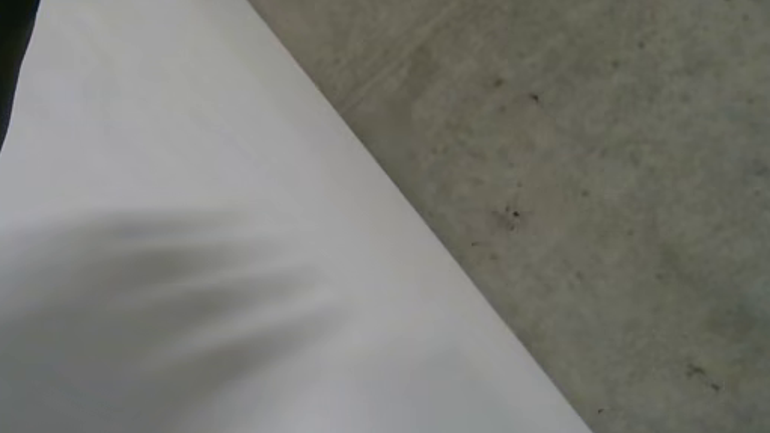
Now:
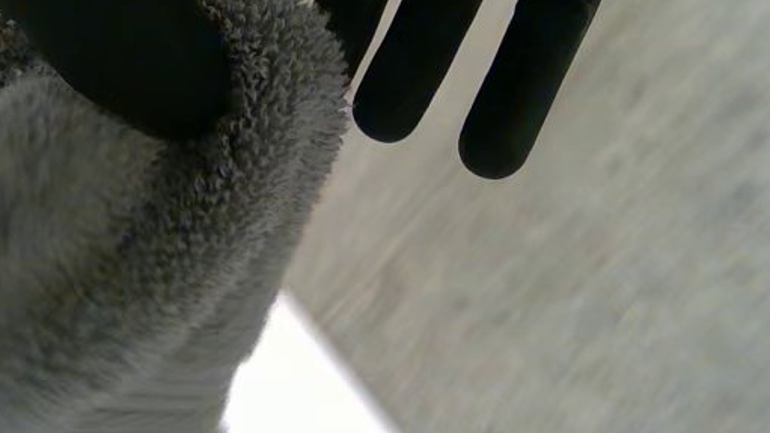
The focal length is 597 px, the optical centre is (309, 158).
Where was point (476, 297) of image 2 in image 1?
[512, 77]
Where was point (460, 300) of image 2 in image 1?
[494, 80]
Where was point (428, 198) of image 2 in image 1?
out of view
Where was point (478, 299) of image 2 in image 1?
[513, 78]
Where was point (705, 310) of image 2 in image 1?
[749, 82]
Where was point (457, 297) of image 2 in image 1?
[491, 77]
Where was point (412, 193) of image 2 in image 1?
out of view
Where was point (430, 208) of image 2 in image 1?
out of view
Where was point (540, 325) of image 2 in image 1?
[575, 102]
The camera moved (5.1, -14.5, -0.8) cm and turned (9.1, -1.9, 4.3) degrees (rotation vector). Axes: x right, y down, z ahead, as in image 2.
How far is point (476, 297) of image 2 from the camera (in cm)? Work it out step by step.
Match in image 1: (512, 77)
Lens distortion: small
Without the rotation = (512, 77) rotated by (-9.1, 1.9, -4.3) degrees = (529, 156)
Disparity in y = 156 - 297 = -141 px
Pixels from centre = 156 - 158 = -2 px
Depth = (focal length * move down - pixels from centre * move ahead) / disparity = (597 * (-14.5) - (-2) * (-0.8)) / (-141) = (-8656.5 - 1.6) / (-141) = -8658.1 / (-141) = 61.4 cm
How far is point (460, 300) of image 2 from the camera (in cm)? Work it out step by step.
Match in image 1: (494, 80)
Lens distortion: small
Without the rotation = (494, 80) rotated by (-9.1, 1.9, -4.3) degrees = (511, 160)
Disparity in y = 160 - 300 = -140 px
Pixels from centre = 160 - 158 = 2 px
Depth = (focal length * move down - pixels from centre * move ahead) / disparity = (597 * (-14.5) - 2 * (-0.8)) / (-140) = (-8656.5 - (-1.6)) / (-140) = -8654.9 / (-140) = 61.8 cm
